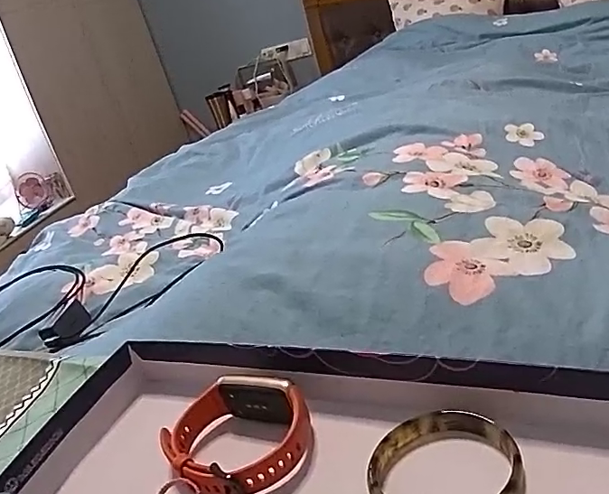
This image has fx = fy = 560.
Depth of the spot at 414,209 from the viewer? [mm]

~551 mm

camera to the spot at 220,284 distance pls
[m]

~0.544 m

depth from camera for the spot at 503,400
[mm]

~211 mm

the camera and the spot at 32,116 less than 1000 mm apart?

no

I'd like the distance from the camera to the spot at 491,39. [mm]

~1617 mm

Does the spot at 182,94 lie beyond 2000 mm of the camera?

yes

